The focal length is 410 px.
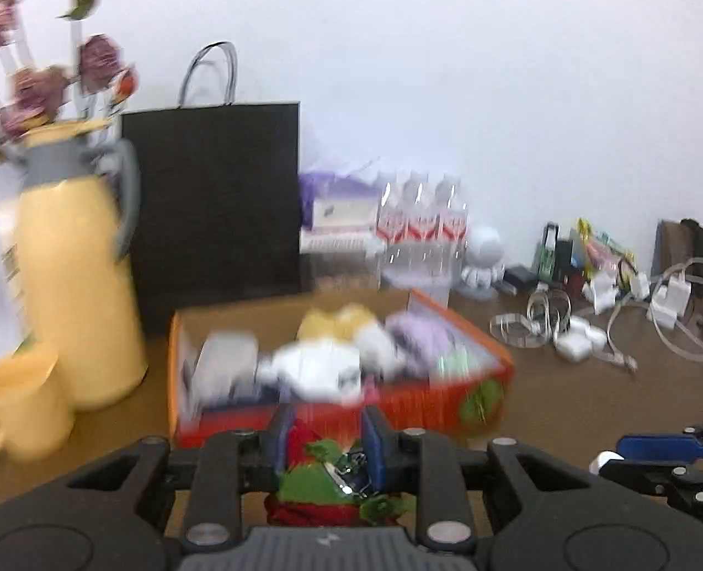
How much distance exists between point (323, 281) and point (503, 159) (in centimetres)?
44.1

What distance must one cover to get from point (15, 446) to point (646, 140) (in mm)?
1374

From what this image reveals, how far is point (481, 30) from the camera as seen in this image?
2.090ft

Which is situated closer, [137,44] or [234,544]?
[234,544]

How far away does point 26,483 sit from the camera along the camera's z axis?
0.262m

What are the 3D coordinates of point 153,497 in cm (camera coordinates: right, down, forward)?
(-4.2, 4.4, 7.1)

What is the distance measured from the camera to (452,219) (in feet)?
2.320

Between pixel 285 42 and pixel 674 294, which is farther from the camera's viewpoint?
pixel 674 294

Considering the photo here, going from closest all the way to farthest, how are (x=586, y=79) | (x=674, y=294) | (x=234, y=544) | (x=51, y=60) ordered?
1. (x=234, y=544)
2. (x=51, y=60)
3. (x=674, y=294)
4. (x=586, y=79)

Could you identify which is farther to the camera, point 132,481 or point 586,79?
point 586,79

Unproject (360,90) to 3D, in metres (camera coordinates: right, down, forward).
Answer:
(0.018, -0.320, 0.623)

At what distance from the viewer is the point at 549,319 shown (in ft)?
1.979

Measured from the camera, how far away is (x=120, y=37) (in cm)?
47.6

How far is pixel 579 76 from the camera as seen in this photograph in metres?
0.727

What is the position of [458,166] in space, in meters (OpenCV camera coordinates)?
(0.196, -0.218, 0.720)

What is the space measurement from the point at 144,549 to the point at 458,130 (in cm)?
75.6

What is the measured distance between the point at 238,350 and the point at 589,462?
0.400 m

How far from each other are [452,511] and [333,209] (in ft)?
1.628

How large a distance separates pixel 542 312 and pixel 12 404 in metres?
0.735

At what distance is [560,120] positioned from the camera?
2.461ft

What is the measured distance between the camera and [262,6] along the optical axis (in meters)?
0.527

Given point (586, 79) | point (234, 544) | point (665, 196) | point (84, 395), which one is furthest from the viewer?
point (665, 196)

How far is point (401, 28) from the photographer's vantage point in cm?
60.0
